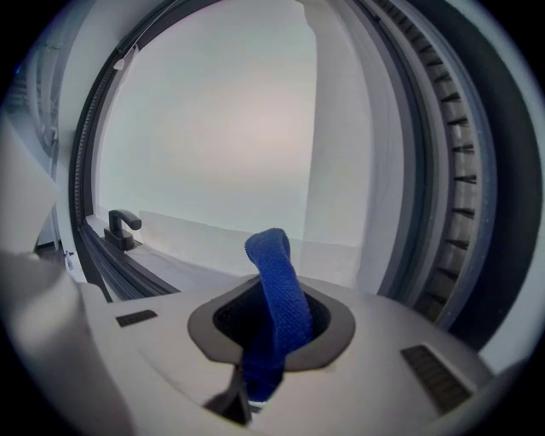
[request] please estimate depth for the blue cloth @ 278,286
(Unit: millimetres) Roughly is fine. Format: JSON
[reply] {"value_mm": 70}
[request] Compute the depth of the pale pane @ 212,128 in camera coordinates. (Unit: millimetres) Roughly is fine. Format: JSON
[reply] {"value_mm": 108}
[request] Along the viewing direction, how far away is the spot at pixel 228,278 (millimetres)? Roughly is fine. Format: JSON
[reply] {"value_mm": 126}
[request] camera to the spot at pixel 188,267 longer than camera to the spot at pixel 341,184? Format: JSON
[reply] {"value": true}
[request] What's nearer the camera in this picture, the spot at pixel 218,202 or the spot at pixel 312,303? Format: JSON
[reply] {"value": "spot at pixel 312,303"}
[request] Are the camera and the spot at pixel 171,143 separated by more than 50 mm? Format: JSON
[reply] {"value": true}
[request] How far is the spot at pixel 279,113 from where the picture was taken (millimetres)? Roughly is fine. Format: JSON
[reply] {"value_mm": 95}
